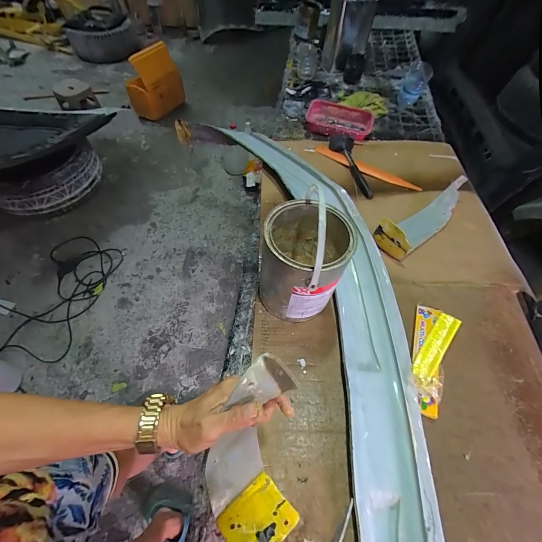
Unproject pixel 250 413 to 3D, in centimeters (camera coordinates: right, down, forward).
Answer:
(-1.9, 13.2, 26.2)

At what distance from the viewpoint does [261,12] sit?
1.587 m

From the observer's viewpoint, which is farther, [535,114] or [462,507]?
[535,114]

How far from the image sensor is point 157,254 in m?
1.571

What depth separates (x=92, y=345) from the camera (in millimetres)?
1300

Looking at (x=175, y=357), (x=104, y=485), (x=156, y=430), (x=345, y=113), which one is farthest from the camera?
(x=175, y=357)

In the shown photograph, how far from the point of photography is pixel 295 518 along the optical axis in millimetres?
402

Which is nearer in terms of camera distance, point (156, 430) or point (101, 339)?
point (156, 430)

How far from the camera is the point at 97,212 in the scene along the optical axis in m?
1.724

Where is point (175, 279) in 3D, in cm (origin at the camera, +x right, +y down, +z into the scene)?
(-50.4, 4.7, 149.5)

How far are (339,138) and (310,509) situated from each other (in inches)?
37.75

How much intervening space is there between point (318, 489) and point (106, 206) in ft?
6.005

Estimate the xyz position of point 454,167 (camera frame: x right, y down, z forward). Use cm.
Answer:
(59.9, -33.7, 92.2)

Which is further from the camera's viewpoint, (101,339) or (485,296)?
(101,339)

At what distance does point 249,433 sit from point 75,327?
4.398 feet

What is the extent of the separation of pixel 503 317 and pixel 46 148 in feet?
6.326

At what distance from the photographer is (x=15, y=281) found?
147.3 cm

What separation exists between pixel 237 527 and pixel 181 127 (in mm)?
1072

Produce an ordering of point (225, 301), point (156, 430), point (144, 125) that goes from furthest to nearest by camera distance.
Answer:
point (144, 125), point (225, 301), point (156, 430)

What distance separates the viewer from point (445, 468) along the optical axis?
1.542 feet

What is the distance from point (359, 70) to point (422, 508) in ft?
4.515

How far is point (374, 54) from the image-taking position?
1.465m

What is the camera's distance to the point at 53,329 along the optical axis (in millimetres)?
1341
